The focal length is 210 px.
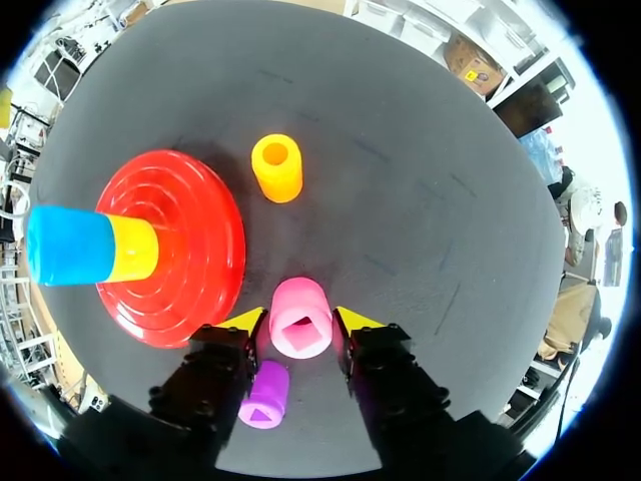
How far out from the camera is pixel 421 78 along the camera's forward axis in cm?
16.7

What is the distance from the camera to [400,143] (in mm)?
161

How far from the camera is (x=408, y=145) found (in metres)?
0.161

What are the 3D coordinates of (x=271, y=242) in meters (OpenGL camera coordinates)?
(-0.026, -0.006, -0.154)

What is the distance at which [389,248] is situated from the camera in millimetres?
156

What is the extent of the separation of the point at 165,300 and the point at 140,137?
0.554 feet

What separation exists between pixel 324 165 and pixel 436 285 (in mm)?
138

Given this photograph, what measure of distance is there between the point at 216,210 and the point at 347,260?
100 millimetres

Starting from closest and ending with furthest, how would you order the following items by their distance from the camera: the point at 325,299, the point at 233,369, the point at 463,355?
the point at 233,369, the point at 325,299, the point at 463,355

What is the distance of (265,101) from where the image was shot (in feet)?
0.524

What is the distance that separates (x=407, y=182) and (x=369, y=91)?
0.097 meters

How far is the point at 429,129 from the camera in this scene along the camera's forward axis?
0.535ft

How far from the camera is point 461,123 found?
165 millimetres

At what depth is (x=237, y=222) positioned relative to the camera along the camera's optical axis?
14.8 centimetres

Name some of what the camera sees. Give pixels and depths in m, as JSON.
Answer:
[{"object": "pink cylinder", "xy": [301, 319], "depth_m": 0.110}, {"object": "purple cylinder", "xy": [265, 394], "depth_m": 0.110}, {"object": "orange cylinder", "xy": [277, 166], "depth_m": 0.106}]

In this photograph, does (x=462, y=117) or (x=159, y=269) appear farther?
(x=462, y=117)

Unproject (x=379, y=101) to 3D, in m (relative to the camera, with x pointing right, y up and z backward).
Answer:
(0.067, 0.125, -0.163)

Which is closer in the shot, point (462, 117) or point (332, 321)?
point (332, 321)
